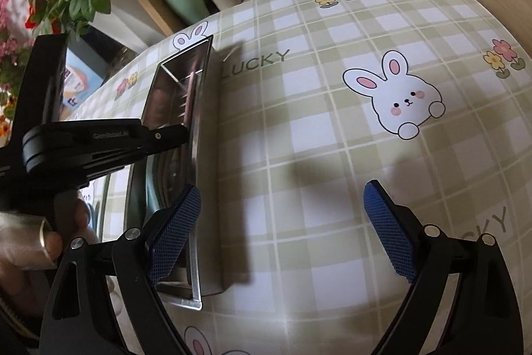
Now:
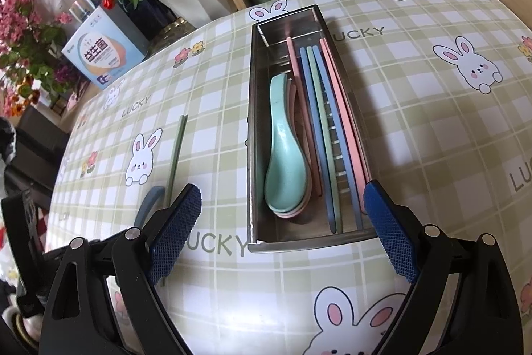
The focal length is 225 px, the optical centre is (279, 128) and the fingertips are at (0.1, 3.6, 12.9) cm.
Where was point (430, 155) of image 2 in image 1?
[288, 231]
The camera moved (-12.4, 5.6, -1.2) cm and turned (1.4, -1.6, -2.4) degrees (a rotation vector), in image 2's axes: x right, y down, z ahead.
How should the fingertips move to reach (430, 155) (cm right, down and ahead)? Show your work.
Same point in image 1: (288, 231)
Lens distortion: too large to triangulate
Depth ~ 16.4 cm
Right of the camera ~ 13.3 cm
Down from the camera ~ 2.4 cm
From the fingertips = (right, down, depth) - fingertips = (13.3, 2.4, 16.4) - (0.1, 3.6, 12.9) = (13.2, -1.2, 3.5) cm
Would the fingertips close on that exact spot? no
